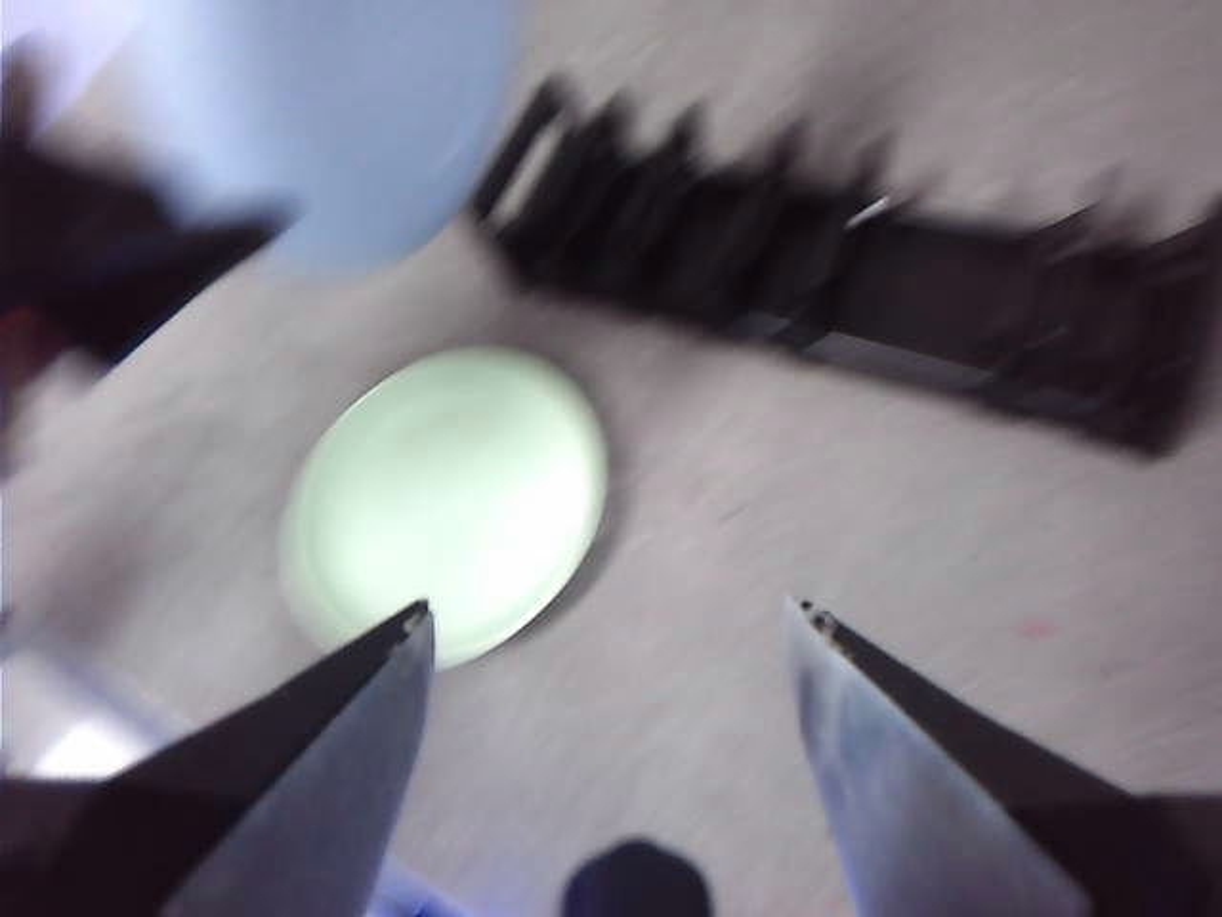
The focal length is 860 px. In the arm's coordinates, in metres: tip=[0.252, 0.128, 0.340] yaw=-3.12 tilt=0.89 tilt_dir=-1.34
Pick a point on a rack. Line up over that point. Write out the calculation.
Rack: at (860, 268)
Where the gripper would land: (791, 824)
Offset right in the picture ≈ 0.069 m
Offset up in the picture ≈ 0.302 m
Picture right, in the arm's axes = (cos(yaw), sin(yaw)) = (cos(-3.12), sin(-3.12)) = (-1.000, -0.022)
Picture up, in the arm's axes = (-sin(yaw), cos(yaw)) = (0.022, -1.000)
Move = offset right × picture right + offset up × picture up = 0.069 × (-1.000, -0.022) + 0.302 × (0.022, -1.000) = (-0.062, -0.304) m
Goal = tip + move = (0.252, 0.128) + (-0.062, -0.304) = (0.190, -0.176) m
Distance to move = √((-0.062)² + (-0.304)²) = 0.310 m
Lined up before the move (within 0.02 m)? 0.310 ≥ 0.02, so no
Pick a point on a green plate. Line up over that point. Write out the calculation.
Green plate: at (449, 497)
Where the gripper would land: (791, 824)
Offset right in the picture ≈ -0.193 m
Offset up in the picture ≈ 0.190 m
Picture right, in the arm's axes = (cos(yaw), sin(yaw)) = (cos(-3.12), sin(-3.12)) = (-1.000, -0.022)
Picture up, in the arm's axes = (-sin(yaw), cos(yaw)) = (0.022, -1.000)
Move = offset right × picture right + offset up × picture up = -0.193 × (-1.000, -0.022) + 0.190 × (0.022, -1.000) = (0.197, -0.186) m
Goal = tip + move = (0.252, 0.128) + (0.197, -0.186) = (0.449, -0.058) m
Distance to move = √(0.197² + (-0.186)²) = 0.271 m
Lined up before the move (within 0.02 m)? 0.271 ≥ 0.02, so no
